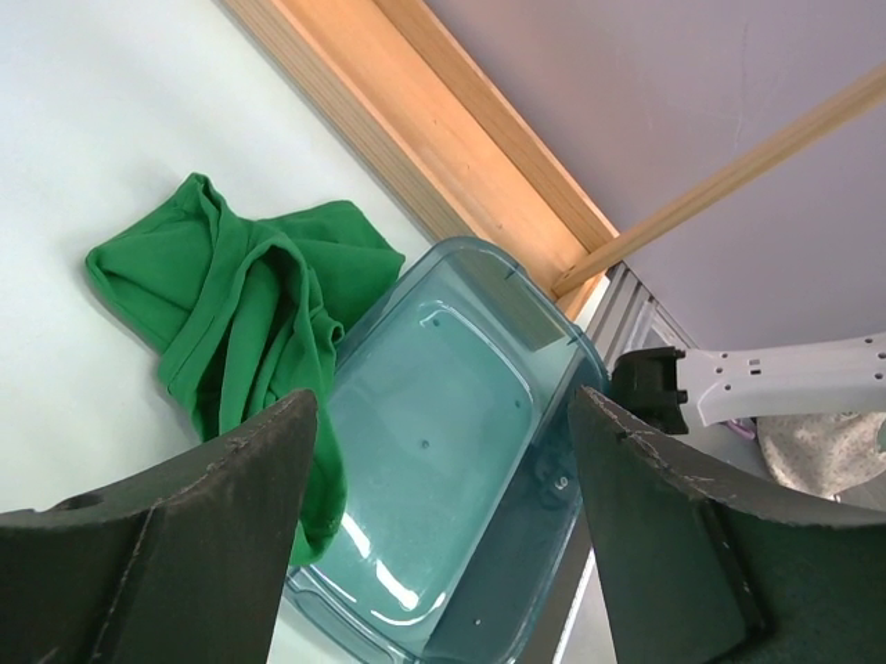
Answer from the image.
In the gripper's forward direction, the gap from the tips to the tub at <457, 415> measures 206 mm.
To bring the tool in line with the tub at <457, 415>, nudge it right.
